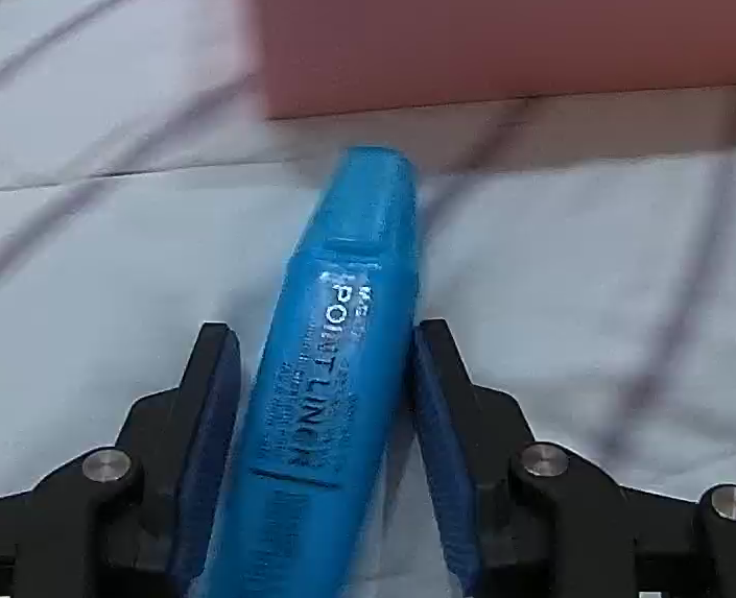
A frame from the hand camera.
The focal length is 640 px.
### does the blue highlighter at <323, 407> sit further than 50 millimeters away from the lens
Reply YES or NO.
YES

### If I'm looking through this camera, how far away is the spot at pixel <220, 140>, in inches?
It's 6.0 inches away.

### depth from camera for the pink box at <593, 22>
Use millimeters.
The pink box at <593, 22> sits about 147 millimeters away.

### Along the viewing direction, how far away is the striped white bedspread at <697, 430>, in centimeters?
Its depth is about 11.6 centimeters.

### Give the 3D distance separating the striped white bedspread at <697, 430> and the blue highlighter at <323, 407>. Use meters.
That's roughly 0.075 meters.

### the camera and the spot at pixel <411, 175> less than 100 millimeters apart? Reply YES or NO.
NO

